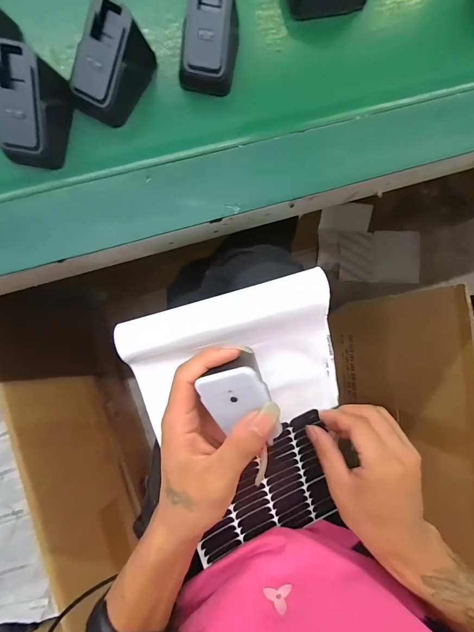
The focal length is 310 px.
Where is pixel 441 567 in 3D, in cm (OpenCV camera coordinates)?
(16.7, 20.5, 24.7)

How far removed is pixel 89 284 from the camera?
1.992 ft

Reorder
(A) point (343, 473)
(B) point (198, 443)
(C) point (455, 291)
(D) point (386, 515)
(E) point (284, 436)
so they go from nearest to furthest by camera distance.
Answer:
(B) point (198, 443) → (D) point (386, 515) → (A) point (343, 473) → (E) point (284, 436) → (C) point (455, 291)

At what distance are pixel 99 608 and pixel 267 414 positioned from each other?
21.4cm

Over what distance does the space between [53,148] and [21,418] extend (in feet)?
1.563

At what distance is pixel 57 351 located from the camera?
1.979ft

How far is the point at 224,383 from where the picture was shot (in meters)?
0.203

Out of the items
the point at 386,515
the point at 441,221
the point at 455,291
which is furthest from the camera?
the point at 441,221

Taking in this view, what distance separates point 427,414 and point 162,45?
0.610 m

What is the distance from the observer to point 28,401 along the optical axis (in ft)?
1.773

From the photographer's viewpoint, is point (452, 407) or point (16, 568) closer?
point (452, 407)

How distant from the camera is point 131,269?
0.638 meters

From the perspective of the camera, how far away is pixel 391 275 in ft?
3.465

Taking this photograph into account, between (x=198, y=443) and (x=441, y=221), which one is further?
(x=441, y=221)

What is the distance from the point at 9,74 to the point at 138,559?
351 mm

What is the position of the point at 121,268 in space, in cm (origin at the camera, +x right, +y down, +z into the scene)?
(-23.5, -9.6, 62.7)

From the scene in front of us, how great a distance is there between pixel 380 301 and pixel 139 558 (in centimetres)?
59.2

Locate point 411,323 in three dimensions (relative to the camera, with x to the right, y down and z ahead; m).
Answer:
(0.313, 0.014, 0.551)

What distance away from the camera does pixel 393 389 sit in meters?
0.613

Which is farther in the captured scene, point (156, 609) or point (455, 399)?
point (455, 399)

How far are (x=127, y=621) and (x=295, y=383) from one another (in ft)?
0.727

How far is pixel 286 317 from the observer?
249 mm

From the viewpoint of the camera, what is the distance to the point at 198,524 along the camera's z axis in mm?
205
